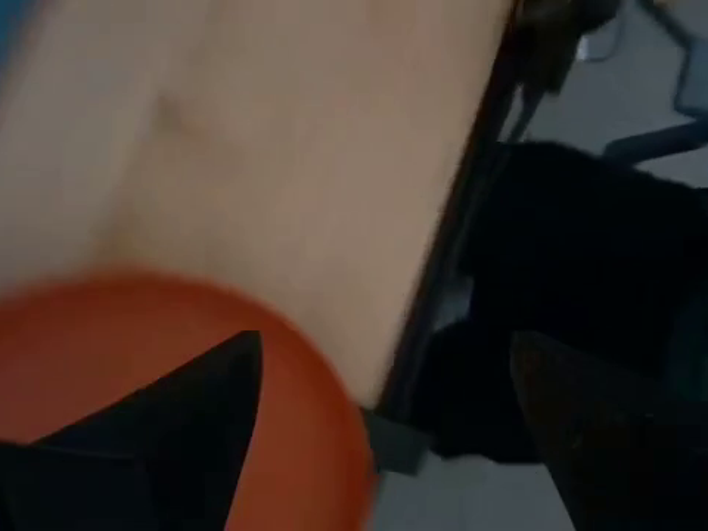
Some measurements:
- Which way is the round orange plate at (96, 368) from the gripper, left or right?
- left
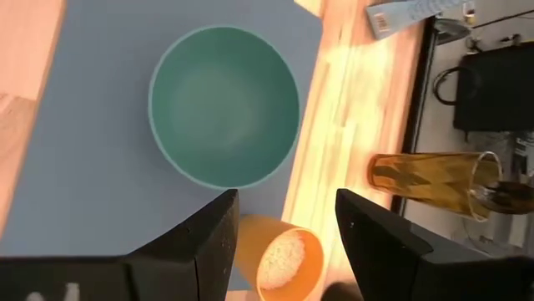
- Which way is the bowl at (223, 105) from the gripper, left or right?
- left
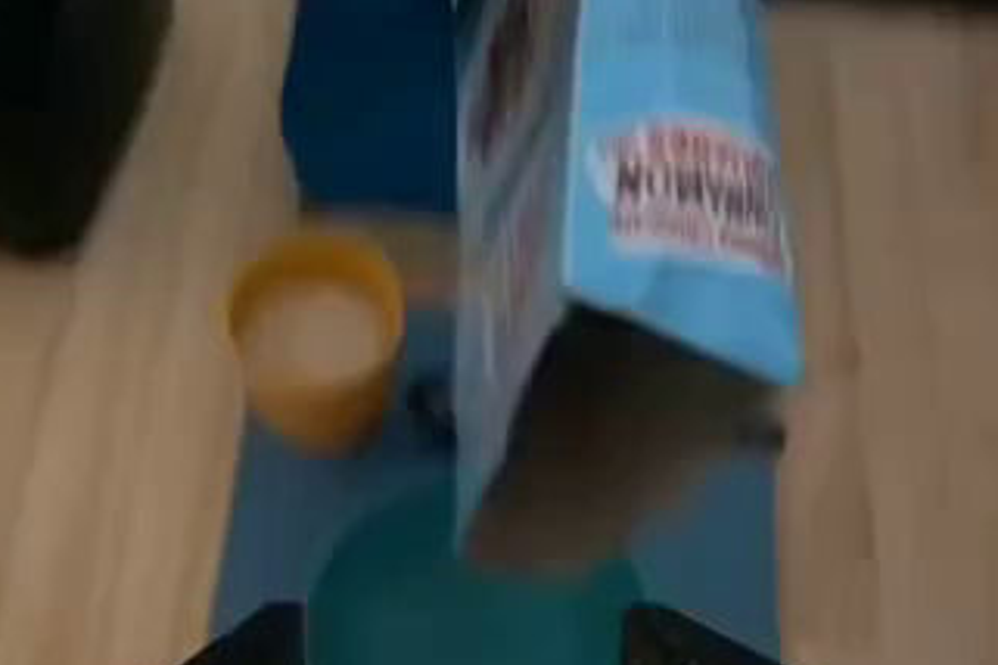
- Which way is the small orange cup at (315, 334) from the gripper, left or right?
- left
